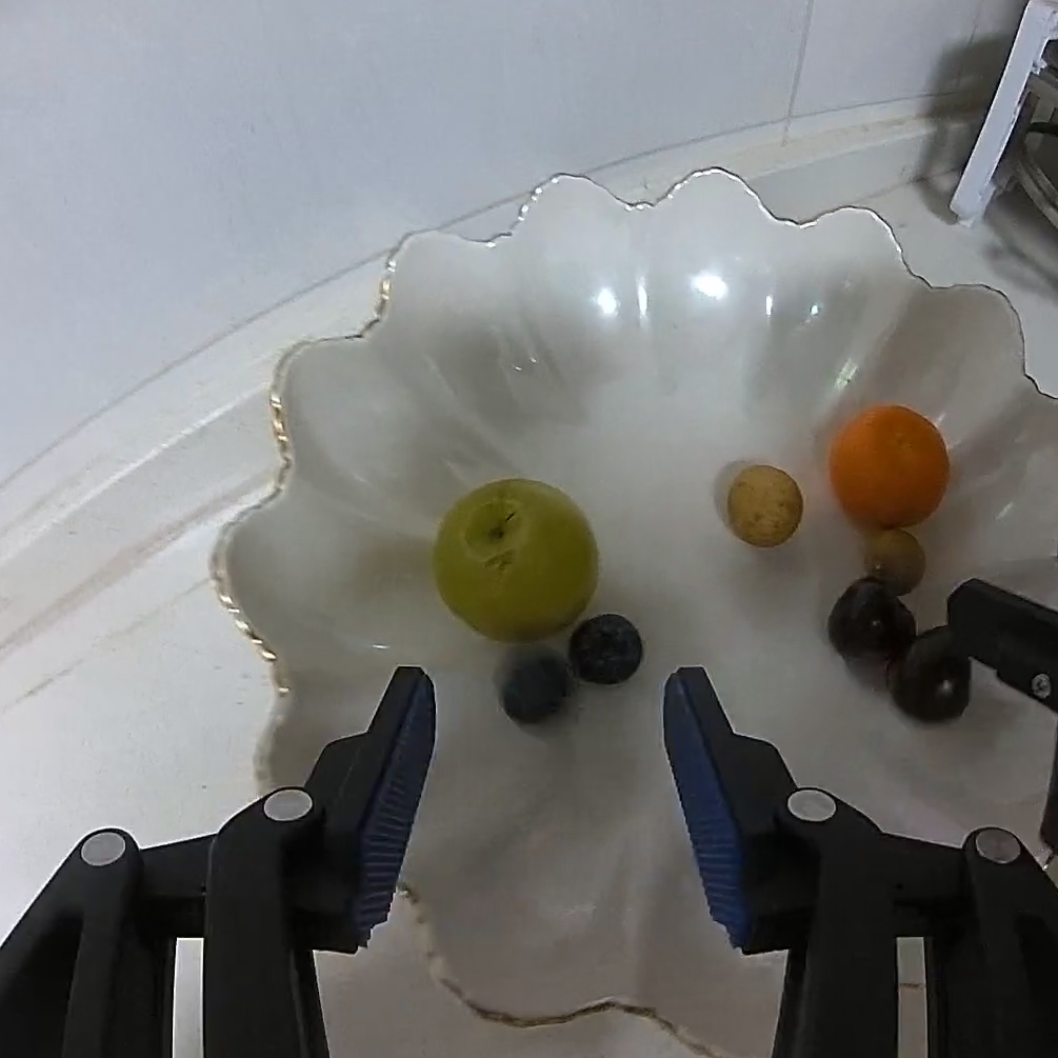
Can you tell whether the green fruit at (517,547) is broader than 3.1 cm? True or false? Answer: true
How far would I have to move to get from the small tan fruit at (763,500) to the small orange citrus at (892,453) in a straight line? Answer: around 4.9 cm
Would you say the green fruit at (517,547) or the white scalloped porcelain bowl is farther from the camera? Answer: the white scalloped porcelain bowl
